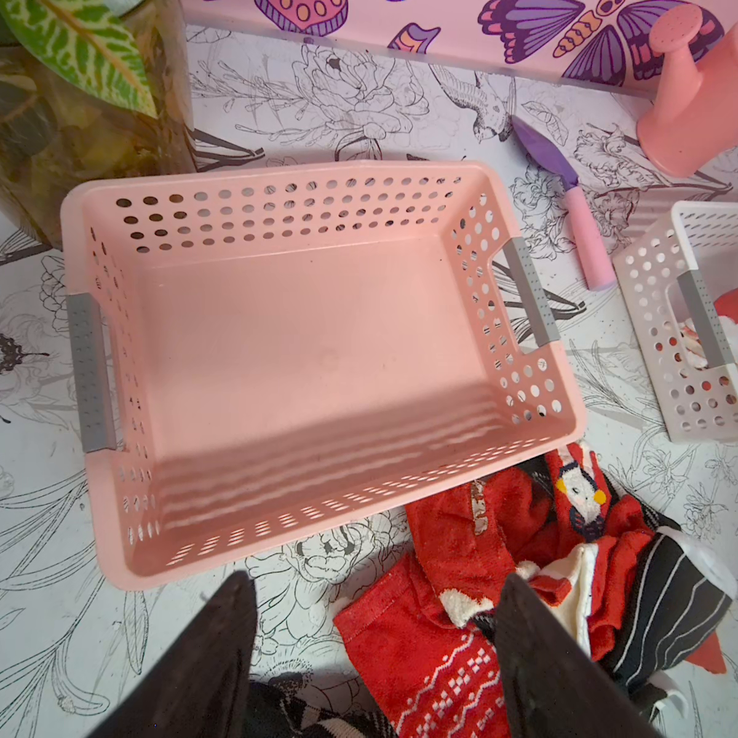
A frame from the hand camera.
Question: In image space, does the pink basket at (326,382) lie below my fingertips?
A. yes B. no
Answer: B

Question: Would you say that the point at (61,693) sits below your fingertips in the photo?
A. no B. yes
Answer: B

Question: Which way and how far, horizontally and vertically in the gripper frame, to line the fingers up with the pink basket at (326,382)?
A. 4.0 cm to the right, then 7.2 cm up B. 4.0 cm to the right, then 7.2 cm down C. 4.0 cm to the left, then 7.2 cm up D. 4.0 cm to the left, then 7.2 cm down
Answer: D

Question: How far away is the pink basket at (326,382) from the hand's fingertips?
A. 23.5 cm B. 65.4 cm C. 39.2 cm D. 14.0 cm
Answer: A

